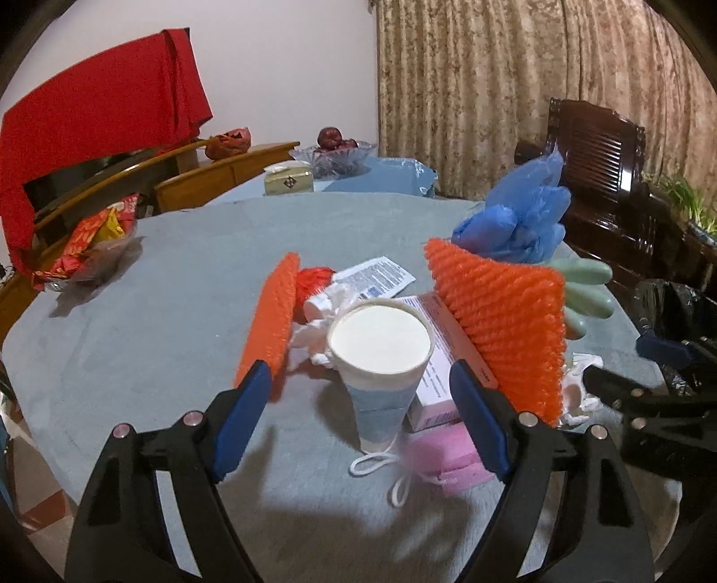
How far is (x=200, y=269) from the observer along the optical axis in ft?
1.161

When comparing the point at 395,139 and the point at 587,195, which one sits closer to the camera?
the point at 587,195

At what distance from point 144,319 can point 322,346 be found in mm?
258

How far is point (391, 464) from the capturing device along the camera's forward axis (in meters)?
0.145

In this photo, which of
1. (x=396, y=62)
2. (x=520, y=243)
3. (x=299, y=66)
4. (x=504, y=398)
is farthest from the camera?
(x=396, y=62)

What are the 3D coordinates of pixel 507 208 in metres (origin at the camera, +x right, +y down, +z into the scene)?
(0.110, -0.065, 0.179)

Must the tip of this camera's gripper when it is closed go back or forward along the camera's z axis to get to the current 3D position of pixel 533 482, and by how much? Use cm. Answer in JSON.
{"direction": "back", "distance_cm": 8.8}

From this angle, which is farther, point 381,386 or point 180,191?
point 180,191

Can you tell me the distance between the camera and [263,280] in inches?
12.58

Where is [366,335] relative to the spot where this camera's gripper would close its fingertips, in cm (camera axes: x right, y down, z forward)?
(0.3, -1.5, 0.4)

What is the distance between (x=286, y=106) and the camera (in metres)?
1.559

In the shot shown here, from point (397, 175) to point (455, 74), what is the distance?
1742mm

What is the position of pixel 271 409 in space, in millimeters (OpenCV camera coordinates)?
(-65, 83, 180)

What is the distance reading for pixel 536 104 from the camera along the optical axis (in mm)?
1286

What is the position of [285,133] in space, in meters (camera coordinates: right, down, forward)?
(-0.538, -1.133, 1.663)

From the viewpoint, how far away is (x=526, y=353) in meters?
0.114

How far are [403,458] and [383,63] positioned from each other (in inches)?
111.74

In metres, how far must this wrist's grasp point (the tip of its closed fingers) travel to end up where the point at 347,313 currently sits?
0.030

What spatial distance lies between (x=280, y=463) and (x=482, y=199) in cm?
233.0

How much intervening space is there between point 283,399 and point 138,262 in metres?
0.459

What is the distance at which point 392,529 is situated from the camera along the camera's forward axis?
0.109 meters

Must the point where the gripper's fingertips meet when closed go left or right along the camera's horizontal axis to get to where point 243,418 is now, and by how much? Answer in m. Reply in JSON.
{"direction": "left", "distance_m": 0.039}

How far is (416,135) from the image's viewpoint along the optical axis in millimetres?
2100

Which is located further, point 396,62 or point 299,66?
point 396,62

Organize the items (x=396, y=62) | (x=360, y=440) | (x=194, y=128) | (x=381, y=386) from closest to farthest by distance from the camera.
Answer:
(x=381, y=386)
(x=360, y=440)
(x=194, y=128)
(x=396, y=62)

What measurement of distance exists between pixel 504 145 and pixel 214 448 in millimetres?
2295

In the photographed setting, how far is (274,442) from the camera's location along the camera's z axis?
15.9cm
